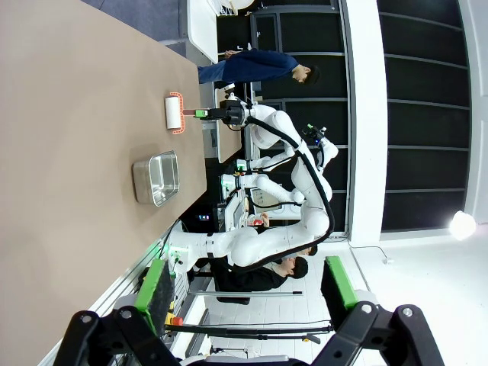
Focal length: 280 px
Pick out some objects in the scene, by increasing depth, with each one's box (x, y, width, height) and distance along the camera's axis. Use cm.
1. metal container: [132, 151, 47, 56], 77.4 cm
2. round white lamp: [449, 210, 28, 30], 359.9 cm

